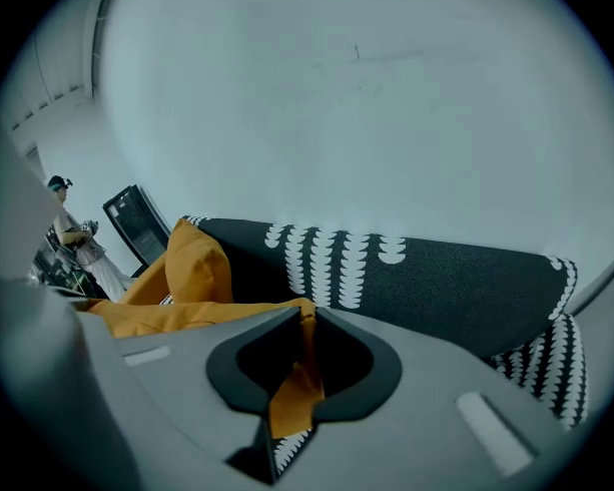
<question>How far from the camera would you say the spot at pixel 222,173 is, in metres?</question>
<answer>Around 0.375 metres</answer>
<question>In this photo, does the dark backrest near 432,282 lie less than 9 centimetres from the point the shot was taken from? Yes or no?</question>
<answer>No</answer>
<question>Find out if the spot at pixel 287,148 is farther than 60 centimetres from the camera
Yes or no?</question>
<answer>No</answer>
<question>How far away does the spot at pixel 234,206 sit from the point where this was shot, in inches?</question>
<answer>Around 17.5 inches</answer>
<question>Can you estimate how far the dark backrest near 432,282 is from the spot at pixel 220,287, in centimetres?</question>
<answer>Around 38.3 centimetres</answer>
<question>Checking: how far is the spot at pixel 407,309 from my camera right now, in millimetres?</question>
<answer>Around 244 millimetres</answer>
